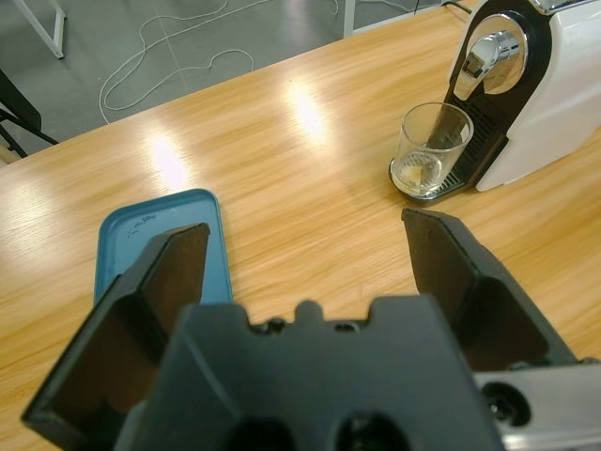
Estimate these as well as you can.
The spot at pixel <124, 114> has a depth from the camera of 166.4 centimetres.
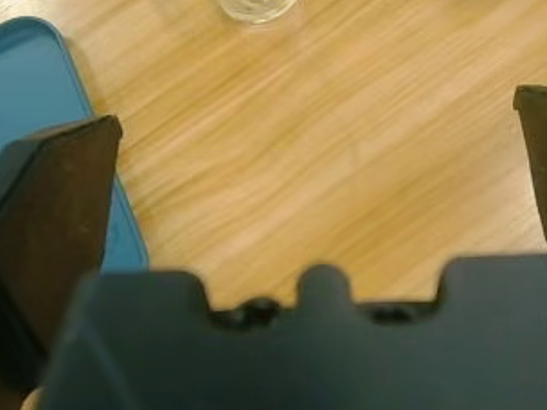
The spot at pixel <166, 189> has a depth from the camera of 37.8 centimetres.
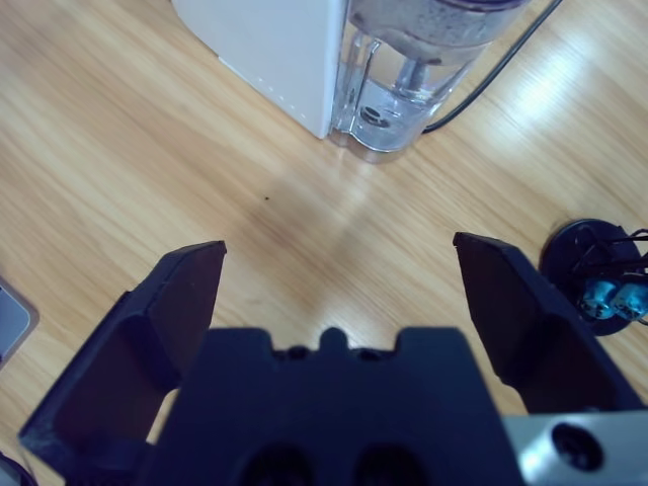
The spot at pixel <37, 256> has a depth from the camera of 25.0 centimetres.
